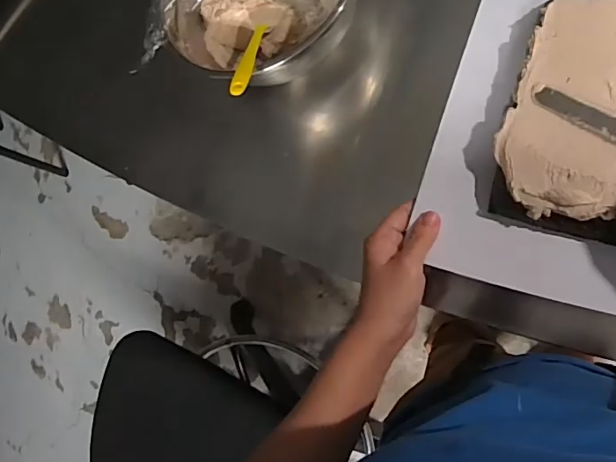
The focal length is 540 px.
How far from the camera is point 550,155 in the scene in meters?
0.360

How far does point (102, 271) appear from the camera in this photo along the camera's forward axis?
5.191 feet

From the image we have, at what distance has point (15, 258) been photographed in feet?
5.641

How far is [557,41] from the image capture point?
369mm

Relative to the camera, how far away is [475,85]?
0.420 meters

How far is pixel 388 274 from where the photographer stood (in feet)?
1.325

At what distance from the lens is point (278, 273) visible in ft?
4.503

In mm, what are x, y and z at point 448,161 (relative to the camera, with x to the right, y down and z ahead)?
(114, -56, 423)

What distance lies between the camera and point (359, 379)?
1.293 feet

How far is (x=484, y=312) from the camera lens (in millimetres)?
597
